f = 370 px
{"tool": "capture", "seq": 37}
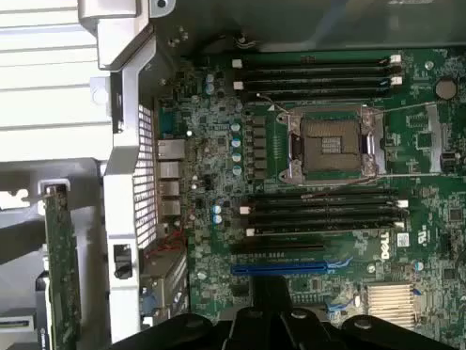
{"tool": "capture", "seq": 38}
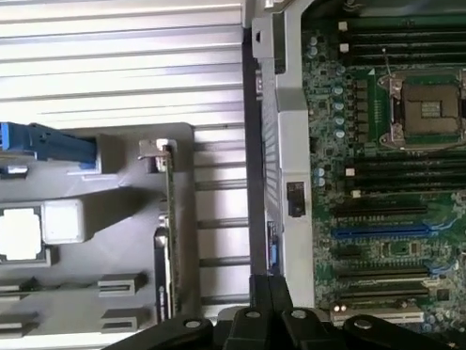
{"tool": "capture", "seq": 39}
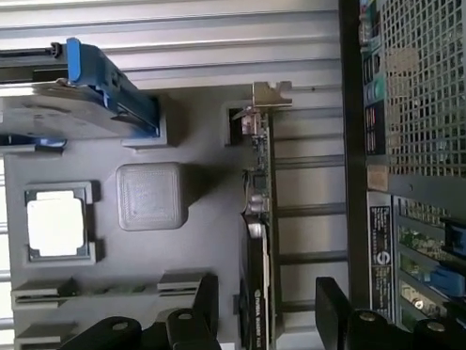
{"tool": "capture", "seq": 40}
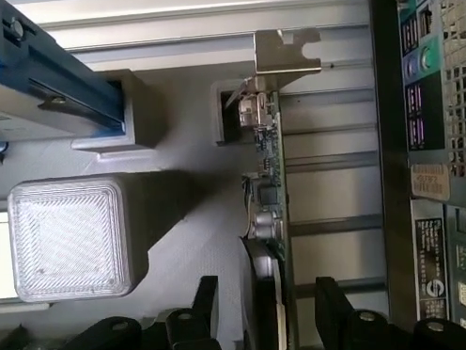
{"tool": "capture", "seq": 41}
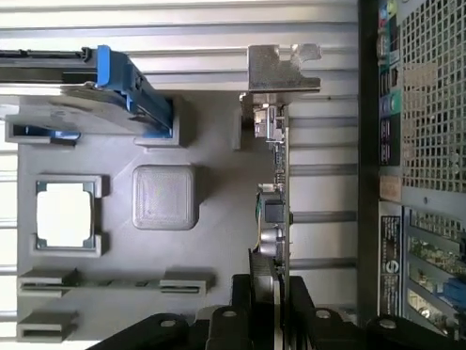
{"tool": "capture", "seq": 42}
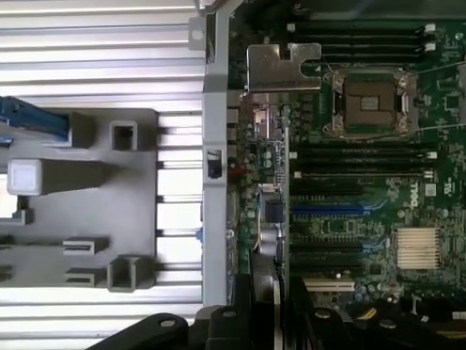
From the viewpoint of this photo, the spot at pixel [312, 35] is 396 millimetres away.
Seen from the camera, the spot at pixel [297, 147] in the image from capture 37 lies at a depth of 352 millimetres.
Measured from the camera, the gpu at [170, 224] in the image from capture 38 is 297 millimetres away.
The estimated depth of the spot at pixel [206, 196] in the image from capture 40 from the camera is 219 millimetres.
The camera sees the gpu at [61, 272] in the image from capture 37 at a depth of 315 millimetres.
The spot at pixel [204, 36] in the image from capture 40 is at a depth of 226 millimetres.
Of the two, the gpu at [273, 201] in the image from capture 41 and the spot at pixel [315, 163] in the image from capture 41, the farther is the spot at pixel [315, 163] in the image from capture 41.
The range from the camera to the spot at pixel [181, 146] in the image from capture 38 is 371 millimetres.
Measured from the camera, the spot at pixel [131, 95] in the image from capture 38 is 377 millimetres away.
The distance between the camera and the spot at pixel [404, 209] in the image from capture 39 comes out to 253 millimetres.
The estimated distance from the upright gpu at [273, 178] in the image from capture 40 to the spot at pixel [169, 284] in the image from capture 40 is 107 millimetres.
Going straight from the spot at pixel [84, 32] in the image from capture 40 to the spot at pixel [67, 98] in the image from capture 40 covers 116 millimetres.
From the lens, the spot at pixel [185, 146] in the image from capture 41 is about 296 millimetres away.
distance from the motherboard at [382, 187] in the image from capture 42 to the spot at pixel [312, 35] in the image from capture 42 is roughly 182 millimetres
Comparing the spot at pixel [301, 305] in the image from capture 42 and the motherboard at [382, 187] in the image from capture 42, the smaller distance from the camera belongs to the spot at pixel [301, 305] in the image from capture 42.
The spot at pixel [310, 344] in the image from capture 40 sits 228 millimetres from the camera.
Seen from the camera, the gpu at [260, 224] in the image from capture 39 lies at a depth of 225 millimetres.
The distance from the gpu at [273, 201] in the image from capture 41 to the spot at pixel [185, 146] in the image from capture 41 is 161 millimetres.
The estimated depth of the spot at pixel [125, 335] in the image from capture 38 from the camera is 376 millimetres.
